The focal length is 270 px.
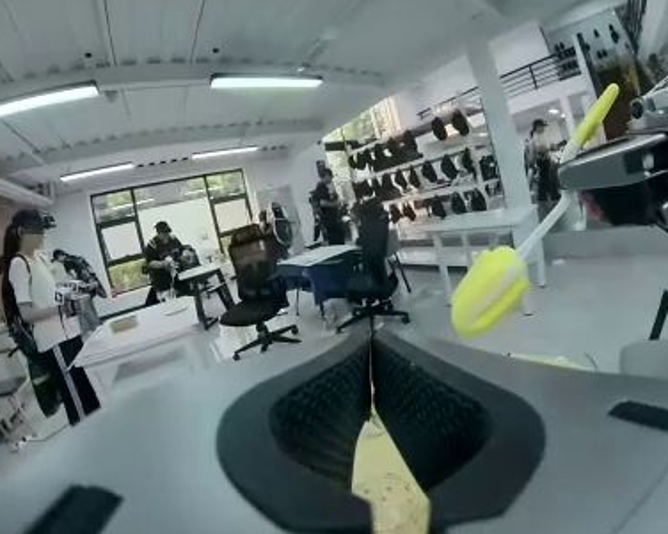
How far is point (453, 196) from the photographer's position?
261.6cm

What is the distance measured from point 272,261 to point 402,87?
2.884m

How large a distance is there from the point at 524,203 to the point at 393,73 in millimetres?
2453

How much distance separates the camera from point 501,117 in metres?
2.222

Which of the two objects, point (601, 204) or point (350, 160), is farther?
point (350, 160)

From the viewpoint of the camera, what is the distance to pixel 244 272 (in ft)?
8.303

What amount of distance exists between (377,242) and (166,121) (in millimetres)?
3308

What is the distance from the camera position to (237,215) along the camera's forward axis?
189.93 inches

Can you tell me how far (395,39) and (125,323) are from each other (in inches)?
139.70

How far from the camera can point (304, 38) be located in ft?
6.579

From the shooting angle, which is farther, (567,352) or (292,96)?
(292,96)

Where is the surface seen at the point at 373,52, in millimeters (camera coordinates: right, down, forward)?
(433, -2513, 2481)

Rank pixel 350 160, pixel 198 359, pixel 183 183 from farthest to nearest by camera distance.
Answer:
pixel 183 183, pixel 350 160, pixel 198 359

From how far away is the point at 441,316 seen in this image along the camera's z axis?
7.503ft

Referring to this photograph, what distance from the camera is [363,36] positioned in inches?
83.76

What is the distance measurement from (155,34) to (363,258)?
2.494 metres

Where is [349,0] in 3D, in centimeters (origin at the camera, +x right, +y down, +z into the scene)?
(7.3, -220.3, 155.0)

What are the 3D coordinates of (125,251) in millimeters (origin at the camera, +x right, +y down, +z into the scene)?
(-3802, -122, 4350)

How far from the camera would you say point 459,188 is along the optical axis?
2524 mm

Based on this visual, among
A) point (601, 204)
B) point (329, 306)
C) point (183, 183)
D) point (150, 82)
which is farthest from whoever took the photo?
point (183, 183)

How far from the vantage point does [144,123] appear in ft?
9.389

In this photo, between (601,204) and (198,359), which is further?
(198,359)

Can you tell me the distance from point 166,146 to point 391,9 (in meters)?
3.479
